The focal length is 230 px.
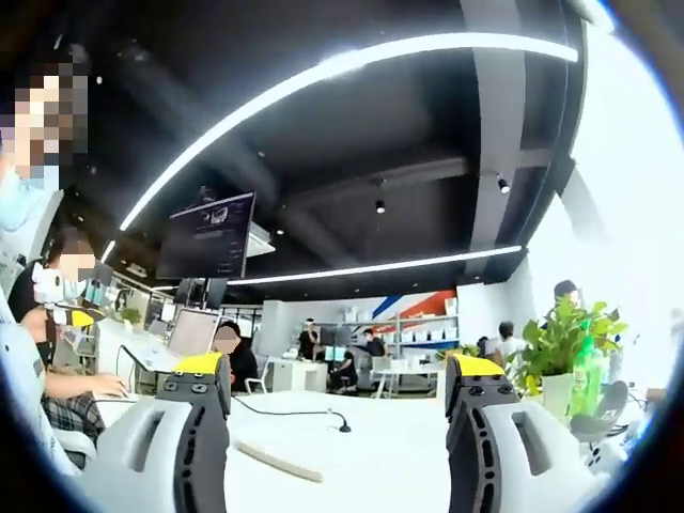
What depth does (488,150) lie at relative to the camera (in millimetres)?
1718

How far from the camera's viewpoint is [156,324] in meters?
2.769

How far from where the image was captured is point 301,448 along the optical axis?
0.395 metres

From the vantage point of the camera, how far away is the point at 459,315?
4492mm

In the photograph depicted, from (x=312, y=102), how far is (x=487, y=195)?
2311 mm

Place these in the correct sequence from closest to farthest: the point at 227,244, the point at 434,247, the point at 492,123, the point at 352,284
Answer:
the point at 227,244, the point at 492,123, the point at 434,247, the point at 352,284

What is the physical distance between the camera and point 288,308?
5.888 metres

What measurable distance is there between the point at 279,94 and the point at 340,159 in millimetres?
1459

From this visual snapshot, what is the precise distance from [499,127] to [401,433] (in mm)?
2363

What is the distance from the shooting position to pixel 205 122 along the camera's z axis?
6.052ft

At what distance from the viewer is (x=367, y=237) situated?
3902 millimetres

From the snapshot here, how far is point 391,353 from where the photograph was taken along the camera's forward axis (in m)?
4.662

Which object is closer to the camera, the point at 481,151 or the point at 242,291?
the point at 481,151

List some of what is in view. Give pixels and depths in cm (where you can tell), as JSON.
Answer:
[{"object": "small stand", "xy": [342, 426], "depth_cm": 55.0}, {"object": "green bottle", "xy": [586, 374]}, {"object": "white table", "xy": [374, 470]}, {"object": "potted plant", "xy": [562, 346]}]

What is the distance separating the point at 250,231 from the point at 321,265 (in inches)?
72.05

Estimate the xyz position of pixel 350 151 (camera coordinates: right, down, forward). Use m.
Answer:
(0.130, -1.272, 2.530)

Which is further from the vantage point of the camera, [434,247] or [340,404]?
[434,247]

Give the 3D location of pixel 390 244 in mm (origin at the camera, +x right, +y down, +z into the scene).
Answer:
(932, -214, 4026)
